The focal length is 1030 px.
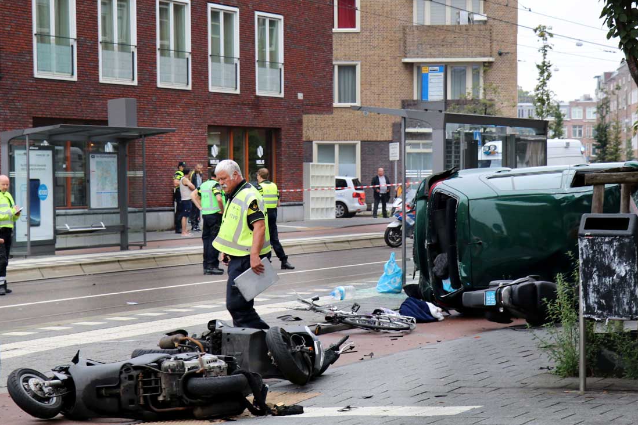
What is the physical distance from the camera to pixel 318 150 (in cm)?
4671

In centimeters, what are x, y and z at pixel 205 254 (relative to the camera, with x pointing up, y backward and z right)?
(-76, -1887, -207)

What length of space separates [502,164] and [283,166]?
13513mm

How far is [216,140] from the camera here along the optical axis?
33.5 metres

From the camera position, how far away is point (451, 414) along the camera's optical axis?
615 centimetres

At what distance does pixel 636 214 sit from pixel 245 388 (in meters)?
2.76

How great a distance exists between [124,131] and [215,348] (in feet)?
51.2

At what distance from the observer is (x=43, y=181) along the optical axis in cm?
2163

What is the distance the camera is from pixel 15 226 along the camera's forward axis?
21.2m

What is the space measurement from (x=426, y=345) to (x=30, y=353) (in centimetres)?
375

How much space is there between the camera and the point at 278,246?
18.9 m

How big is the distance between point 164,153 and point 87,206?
8.62 meters

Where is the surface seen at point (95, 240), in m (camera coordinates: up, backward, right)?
(-0.61, -22.92, -4.96)

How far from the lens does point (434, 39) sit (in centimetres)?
4814

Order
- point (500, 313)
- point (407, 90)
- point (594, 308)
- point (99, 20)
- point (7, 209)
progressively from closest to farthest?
1. point (594, 308)
2. point (500, 313)
3. point (7, 209)
4. point (99, 20)
5. point (407, 90)

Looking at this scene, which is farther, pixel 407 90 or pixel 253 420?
pixel 407 90

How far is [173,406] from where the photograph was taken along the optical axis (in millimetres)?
6760

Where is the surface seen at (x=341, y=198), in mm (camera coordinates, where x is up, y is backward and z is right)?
(539, -38862, 870)

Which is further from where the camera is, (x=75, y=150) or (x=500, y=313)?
(x=75, y=150)

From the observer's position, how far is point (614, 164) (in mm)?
12365

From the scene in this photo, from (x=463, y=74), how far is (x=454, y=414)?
1729 inches

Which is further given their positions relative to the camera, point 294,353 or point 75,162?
point 75,162

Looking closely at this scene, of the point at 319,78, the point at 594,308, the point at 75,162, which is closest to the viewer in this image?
the point at 594,308
